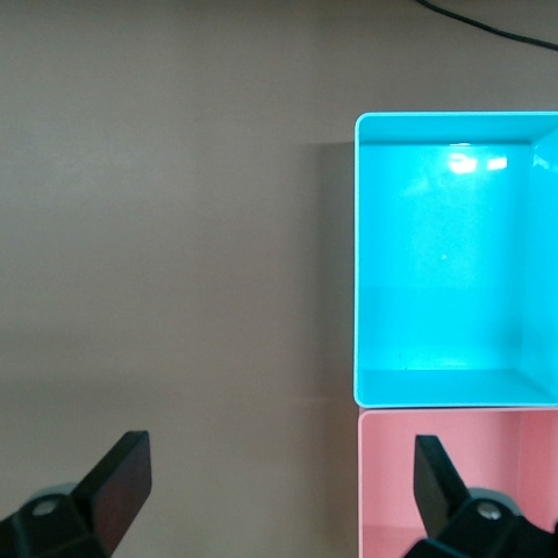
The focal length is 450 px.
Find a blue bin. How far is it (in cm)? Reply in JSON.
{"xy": [469, 197], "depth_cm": 57.6}
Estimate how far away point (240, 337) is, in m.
0.602
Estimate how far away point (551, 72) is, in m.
0.557
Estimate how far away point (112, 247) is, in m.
0.590
